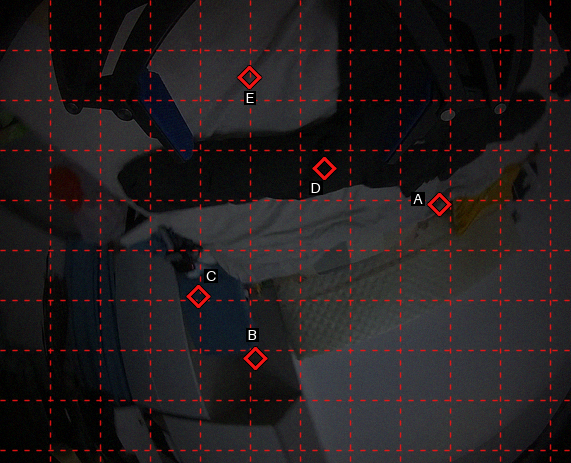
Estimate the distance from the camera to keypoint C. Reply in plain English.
Keypoint C is at a depth of 894 millimetres.
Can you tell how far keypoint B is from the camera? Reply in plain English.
The photo places keypoint B at a depth of 1126 millimetres.
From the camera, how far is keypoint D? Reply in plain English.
Measured from the camera, keypoint D is 349 millimetres away.
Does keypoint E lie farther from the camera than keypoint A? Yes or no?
No.
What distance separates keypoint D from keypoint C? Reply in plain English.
As the crow flies, keypoint D to keypoint C is 820 millimetres.
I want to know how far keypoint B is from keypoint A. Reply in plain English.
Keypoint B and keypoint A are 1239 millimetres apart.
